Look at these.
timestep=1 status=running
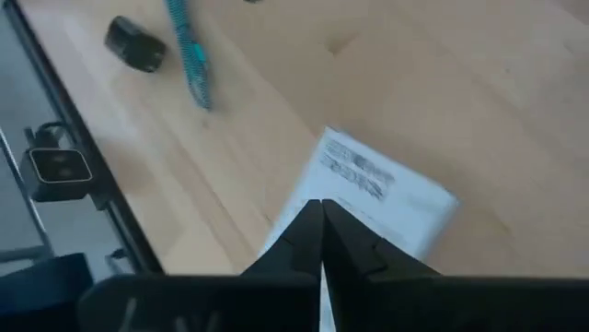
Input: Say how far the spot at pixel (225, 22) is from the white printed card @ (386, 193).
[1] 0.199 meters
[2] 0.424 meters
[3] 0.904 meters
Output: 1
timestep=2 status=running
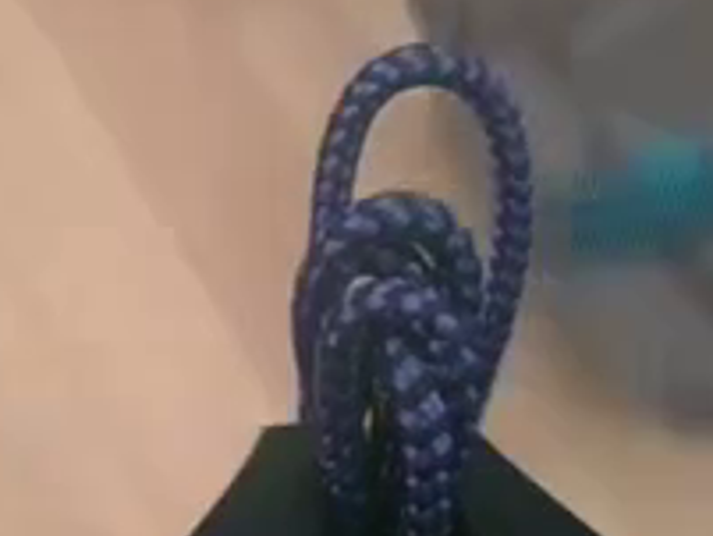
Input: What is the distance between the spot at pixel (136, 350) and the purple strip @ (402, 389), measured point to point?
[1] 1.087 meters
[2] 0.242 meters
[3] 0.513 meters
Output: 2
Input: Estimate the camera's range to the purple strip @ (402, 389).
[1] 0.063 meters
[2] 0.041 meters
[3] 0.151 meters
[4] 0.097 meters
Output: 4
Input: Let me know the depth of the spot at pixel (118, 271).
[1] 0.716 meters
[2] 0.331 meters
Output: 2
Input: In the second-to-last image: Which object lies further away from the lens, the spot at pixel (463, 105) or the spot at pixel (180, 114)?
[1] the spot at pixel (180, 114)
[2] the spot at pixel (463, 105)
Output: 1
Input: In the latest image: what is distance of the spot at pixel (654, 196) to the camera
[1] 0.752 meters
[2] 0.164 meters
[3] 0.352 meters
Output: 3
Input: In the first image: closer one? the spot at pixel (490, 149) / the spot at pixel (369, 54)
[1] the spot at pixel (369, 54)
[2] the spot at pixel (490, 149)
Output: 2
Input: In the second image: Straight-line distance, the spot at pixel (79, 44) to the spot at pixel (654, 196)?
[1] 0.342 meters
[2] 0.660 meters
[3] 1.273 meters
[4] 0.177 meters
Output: 4
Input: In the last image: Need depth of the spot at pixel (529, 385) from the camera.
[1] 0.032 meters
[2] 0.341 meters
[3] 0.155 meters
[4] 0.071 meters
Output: 2
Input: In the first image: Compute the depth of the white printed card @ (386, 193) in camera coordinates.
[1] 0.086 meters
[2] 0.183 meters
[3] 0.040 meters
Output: 2
